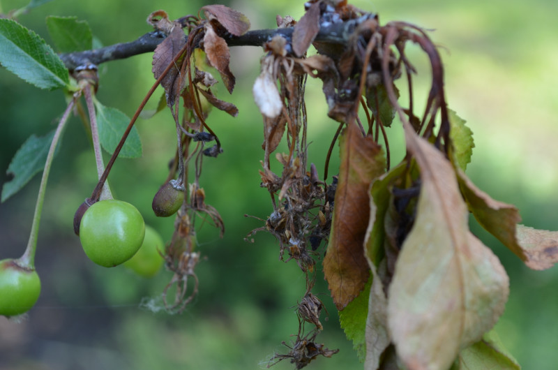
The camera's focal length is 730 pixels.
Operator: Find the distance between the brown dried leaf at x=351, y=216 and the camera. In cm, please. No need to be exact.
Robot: approximately 14 cm
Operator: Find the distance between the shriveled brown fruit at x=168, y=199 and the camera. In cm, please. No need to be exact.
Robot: approximately 16 cm
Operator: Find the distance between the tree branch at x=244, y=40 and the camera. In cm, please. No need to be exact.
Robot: approximately 15 cm
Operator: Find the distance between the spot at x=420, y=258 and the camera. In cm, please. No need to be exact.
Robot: approximately 12 cm
